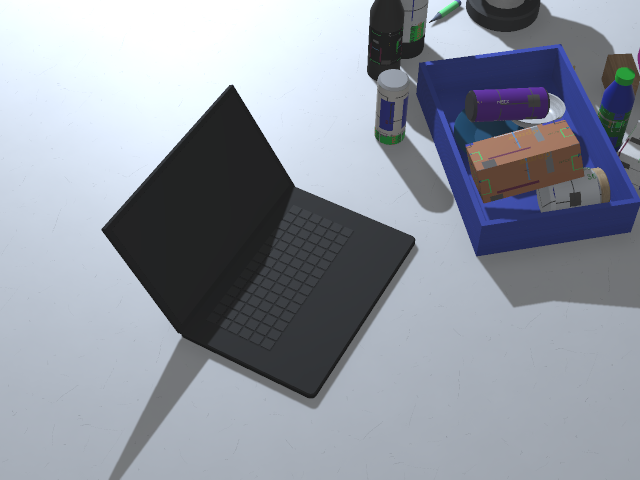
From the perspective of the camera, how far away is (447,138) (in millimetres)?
1853

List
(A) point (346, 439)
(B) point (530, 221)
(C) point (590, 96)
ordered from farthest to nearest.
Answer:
(C) point (590, 96), (B) point (530, 221), (A) point (346, 439)

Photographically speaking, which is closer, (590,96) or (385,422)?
(385,422)

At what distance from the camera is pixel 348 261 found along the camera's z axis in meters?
1.764

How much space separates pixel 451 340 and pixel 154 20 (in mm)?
895

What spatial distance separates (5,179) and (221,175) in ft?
1.318

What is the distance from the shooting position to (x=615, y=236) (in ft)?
5.957

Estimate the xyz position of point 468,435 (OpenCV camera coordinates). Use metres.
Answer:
(0.209, 0.275, 1.583)

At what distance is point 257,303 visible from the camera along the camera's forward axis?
1.710 meters

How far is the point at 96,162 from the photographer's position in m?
1.912

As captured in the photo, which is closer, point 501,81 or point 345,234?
point 345,234

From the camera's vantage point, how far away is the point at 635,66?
198.7 cm

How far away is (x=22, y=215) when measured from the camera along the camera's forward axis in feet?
6.023

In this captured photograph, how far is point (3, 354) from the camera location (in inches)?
65.53

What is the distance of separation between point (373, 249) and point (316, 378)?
10.09 inches

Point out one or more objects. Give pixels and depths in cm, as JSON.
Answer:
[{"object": "can", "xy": [507, 104], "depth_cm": 186.5}]

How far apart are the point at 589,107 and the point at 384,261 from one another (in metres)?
0.456

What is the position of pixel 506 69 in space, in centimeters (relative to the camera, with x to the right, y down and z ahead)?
(33.3, -30.4, 200.8)
